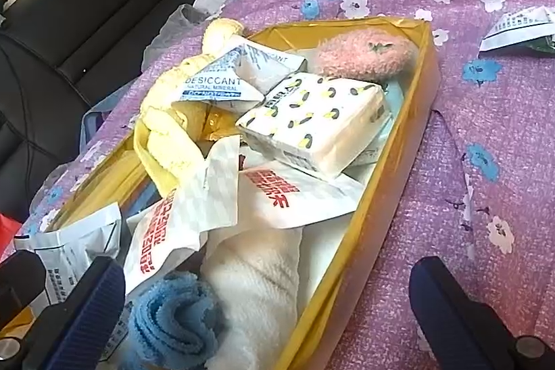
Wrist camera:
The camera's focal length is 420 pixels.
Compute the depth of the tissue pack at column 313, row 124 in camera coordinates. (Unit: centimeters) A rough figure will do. 20 cm from the camera.
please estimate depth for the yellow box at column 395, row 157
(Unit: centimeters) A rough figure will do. Estimated at 18 cm.
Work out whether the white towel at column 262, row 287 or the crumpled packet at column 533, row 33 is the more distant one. Probably the crumpled packet.
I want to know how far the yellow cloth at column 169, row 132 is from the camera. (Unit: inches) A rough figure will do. About 9 in from the camera.
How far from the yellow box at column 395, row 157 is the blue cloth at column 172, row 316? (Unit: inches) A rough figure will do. Best guess: 5 in.
